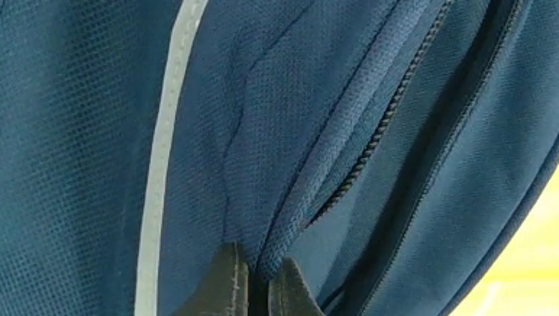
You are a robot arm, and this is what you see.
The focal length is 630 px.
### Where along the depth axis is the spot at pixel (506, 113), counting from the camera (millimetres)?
205 mm

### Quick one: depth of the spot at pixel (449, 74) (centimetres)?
19 cm

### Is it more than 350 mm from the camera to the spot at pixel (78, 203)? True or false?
false

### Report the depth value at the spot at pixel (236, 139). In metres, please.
0.13 m

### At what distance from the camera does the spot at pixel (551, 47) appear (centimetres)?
19 cm

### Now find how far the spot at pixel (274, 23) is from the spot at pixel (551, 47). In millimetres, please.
109 mm

